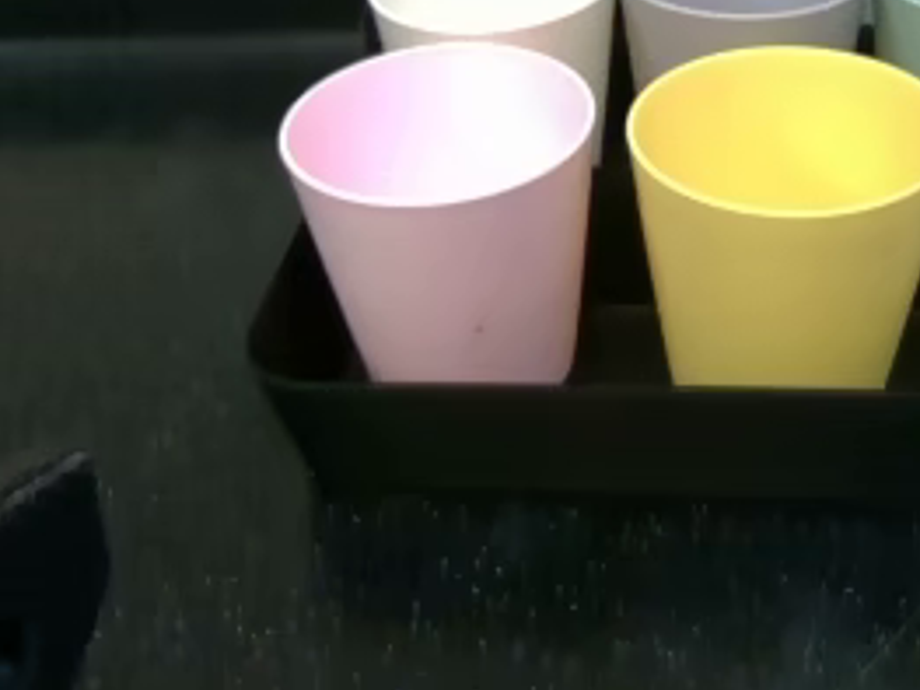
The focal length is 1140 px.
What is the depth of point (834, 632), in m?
0.25
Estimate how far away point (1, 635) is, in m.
0.08
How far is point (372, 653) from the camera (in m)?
0.25
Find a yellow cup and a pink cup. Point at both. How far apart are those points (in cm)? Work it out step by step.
Yellow cup: at (788, 134), depth ~ 28.7 cm
Pink cup: at (439, 134), depth ~ 28.6 cm
Offset across the image ~ 8.8 cm
Depth offset = 28.7 - 28.6 = 0.1 cm
Straight-line distance = sqrt(offset across the image**2 + depth offset**2) = sqrt(8.8**2 + 0.1**2) = 8.8 cm
